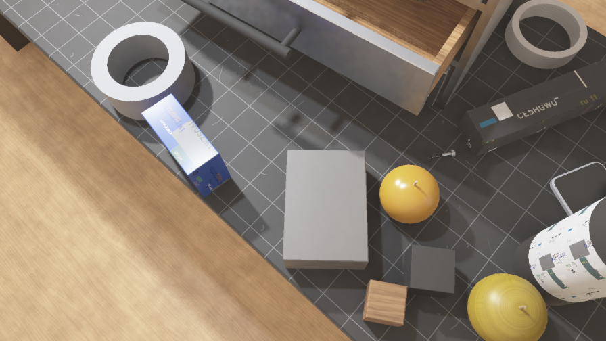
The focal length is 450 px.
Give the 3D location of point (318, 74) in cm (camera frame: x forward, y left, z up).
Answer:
(59.4, -2.0, 12.6)

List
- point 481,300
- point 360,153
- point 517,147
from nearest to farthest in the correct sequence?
point 481,300 < point 360,153 < point 517,147

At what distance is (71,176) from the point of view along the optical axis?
146.5cm

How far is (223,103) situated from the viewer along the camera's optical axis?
0.58 m

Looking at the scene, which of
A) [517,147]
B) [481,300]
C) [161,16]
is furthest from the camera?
[161,16]

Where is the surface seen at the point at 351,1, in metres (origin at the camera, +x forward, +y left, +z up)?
(0.513, -0.055, 0.192)

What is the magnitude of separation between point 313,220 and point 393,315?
4.80 inches

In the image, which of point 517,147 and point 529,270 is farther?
point 517,147

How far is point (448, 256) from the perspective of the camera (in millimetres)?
458

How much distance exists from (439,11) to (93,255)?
1.24 metres

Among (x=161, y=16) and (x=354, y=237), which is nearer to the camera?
(x=354, y=237)

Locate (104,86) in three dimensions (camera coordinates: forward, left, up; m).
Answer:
(0.540, 0.236, 0.100)

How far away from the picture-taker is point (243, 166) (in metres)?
0.55

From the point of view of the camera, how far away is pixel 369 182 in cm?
53.6

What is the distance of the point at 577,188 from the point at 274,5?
392 millimetres

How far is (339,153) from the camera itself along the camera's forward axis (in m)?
0.50

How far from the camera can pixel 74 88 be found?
1.59 meters

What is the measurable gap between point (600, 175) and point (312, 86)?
0.35 m

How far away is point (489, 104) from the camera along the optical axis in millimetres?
526

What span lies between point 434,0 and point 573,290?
33.0cm

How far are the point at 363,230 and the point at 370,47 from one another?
0.18 metres

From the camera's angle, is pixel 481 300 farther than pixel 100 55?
No

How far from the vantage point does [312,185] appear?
1.592ft
